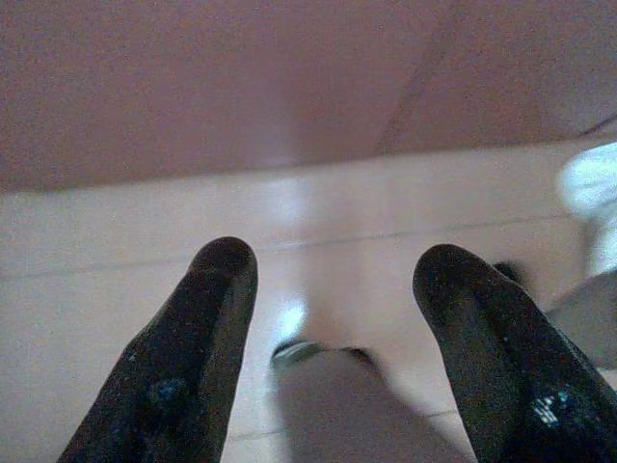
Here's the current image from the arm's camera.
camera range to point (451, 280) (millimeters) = 87
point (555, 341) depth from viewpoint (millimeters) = 63
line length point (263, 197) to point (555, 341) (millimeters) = 624
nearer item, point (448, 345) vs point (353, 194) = point (448, 345)
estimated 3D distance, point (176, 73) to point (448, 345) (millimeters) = 381
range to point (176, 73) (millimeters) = 382
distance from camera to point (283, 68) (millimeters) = 394
